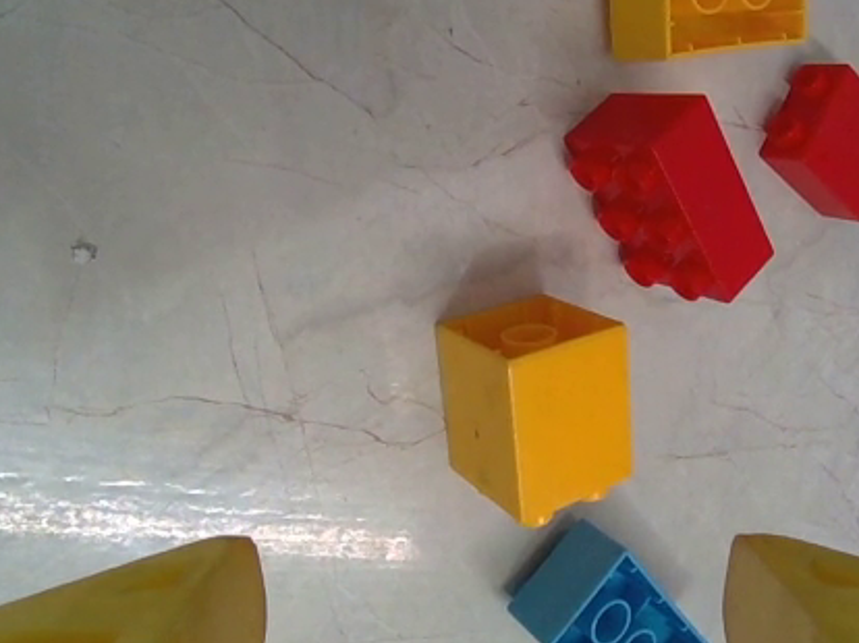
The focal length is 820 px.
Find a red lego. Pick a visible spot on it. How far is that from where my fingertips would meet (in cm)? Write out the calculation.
Where the fingertips would meet: at (493, 580), depth ≈ 9.3 cm
Red lego: at (652, 156), depth ≈ 17.6 cm
Forward = object depth - fingertip depth = 17.6 - 9.3 = 8.3 cm
Right of the fingertips ≈ 3.5 cm
Down from the fingertips ≈ -6.0 cm
Distance = √(forward² + right² + down²) = √(8.3² + 3.5² + (-6.0)²) = 10.8 cm
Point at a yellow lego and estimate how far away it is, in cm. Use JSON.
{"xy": [536, 403], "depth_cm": 17.1}
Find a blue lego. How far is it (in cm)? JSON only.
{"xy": [592, 606], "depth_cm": 20.8}
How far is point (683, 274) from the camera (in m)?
0.197
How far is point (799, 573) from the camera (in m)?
0.077
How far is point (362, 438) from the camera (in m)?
0.187
